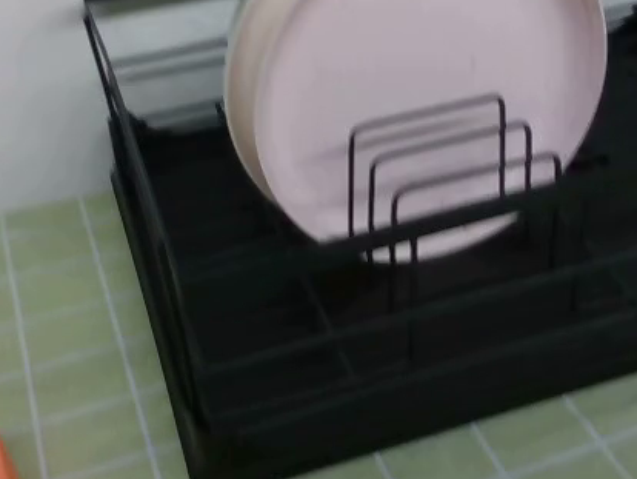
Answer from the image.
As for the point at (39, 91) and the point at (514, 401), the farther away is the point at (39, 91).
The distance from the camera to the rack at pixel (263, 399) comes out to 428 mm.
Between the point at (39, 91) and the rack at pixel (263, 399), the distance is 278 mm.
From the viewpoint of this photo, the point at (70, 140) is 619 mm away.
